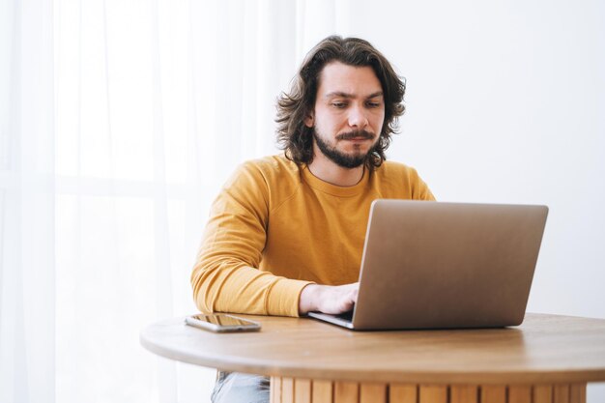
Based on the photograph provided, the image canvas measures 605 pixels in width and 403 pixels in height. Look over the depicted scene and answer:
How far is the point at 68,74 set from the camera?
2.37 meters

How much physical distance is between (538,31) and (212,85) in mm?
1455

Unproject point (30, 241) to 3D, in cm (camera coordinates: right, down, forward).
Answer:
(-89, 13, 223)

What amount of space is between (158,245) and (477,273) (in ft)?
5.29

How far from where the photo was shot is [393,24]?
3525 millimetres

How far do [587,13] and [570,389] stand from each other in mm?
2167

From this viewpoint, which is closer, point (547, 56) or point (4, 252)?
point (4, 252)

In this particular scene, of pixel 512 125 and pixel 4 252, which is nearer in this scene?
pixel 4 252

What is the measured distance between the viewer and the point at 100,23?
8.03ft

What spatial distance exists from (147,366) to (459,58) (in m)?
2.01

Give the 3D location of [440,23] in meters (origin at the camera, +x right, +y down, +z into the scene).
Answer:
(0.68, -0.88, 3.38)

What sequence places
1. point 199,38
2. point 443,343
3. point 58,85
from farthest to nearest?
point 199,38
point 58,85
point 443,343

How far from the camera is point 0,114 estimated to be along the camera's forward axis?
85.4 inches

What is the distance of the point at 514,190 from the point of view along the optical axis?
308cm

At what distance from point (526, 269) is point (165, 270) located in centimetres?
164

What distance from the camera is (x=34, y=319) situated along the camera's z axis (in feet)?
7.33

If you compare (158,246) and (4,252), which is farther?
(158,246)

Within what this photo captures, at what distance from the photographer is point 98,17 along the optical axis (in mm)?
2443

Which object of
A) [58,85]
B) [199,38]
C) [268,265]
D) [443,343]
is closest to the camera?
[443,343]

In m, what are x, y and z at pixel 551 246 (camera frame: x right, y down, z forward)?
(1.09, 0.20, 3.00)

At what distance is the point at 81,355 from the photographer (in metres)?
2.41

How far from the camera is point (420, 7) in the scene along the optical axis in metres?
3.45

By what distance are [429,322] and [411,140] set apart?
7.46ft
